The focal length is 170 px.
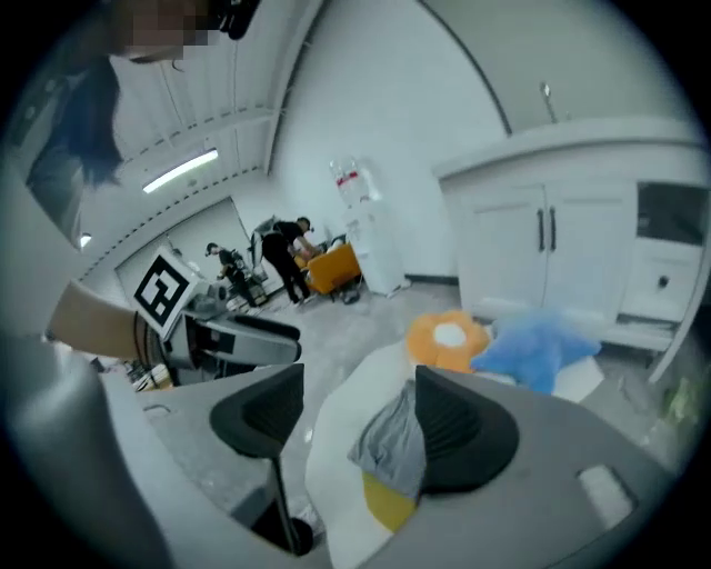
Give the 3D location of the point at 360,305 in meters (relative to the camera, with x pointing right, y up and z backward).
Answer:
(0.033, -0.183, -1.602)

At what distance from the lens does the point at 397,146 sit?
967 millimetres

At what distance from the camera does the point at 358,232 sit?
4.679 ft

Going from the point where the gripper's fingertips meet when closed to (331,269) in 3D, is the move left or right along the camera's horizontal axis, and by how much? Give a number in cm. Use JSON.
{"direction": "left", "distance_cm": 26.4}

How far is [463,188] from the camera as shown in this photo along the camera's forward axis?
0.460 metres

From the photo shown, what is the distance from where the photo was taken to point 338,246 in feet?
6.160

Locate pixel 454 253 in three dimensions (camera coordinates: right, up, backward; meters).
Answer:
(0.694, 0.228, -1.083)

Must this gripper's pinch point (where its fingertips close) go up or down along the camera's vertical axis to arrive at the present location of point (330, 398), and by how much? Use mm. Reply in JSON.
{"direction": "down", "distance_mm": 328}

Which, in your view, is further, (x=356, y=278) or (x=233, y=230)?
(x=233, y=230)

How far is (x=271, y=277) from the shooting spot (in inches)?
137.51

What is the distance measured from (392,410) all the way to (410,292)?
44.00 inches

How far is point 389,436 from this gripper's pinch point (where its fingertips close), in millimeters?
430

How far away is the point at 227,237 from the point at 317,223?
7.252ft

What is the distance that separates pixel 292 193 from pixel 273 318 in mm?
2198

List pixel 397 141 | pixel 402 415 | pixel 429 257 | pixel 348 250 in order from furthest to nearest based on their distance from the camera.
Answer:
pixel 348 250 → pixel 429 257 → pixel 397 141 → pixel 402 415

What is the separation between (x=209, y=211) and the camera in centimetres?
274.3

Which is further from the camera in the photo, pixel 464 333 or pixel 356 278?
pixel 356 278

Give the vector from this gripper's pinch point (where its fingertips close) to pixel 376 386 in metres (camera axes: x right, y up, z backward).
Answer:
(0.069, -0.273, -0.393)

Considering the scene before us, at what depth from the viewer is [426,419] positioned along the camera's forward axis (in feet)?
0.213

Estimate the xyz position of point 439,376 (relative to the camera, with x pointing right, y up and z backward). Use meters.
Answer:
(0.038, -0.041, -0.067)

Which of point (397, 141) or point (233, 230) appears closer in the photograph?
point (397, 141)

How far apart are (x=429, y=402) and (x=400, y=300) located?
1.359 m

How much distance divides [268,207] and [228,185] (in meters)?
1.039

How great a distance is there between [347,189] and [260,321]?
139.3 cm

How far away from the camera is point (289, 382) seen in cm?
7.1

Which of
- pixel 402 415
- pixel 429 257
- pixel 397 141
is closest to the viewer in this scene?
pixel 402 415

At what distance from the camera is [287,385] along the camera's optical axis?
0.225ft
